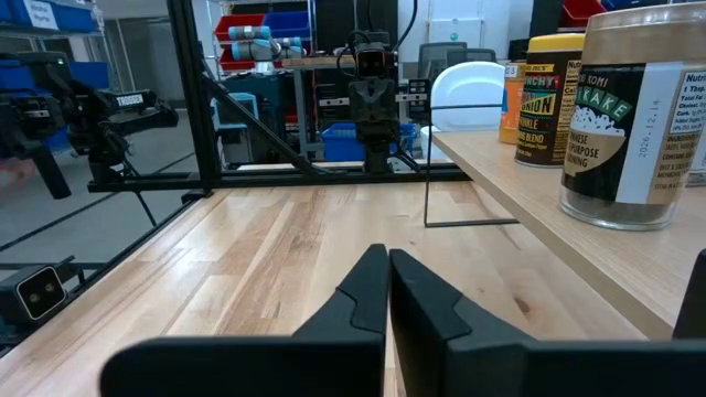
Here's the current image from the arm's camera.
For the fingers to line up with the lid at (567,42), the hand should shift 15.5 centimeters to the right.
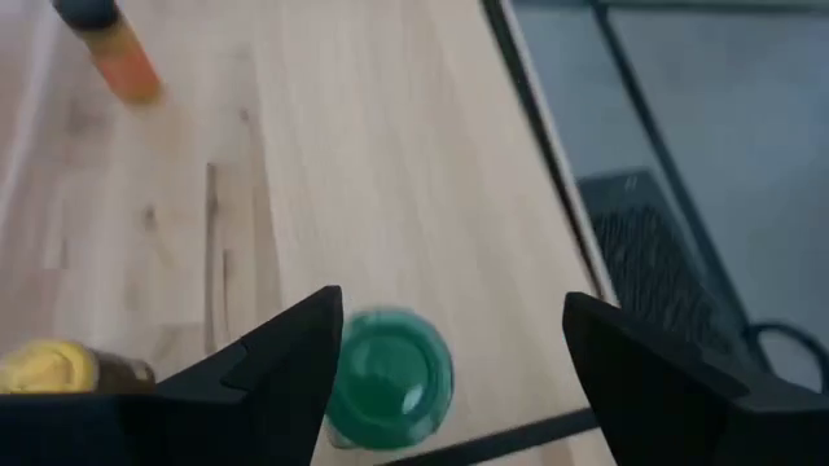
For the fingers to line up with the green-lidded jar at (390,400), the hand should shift 1.9 centimeters to the left.
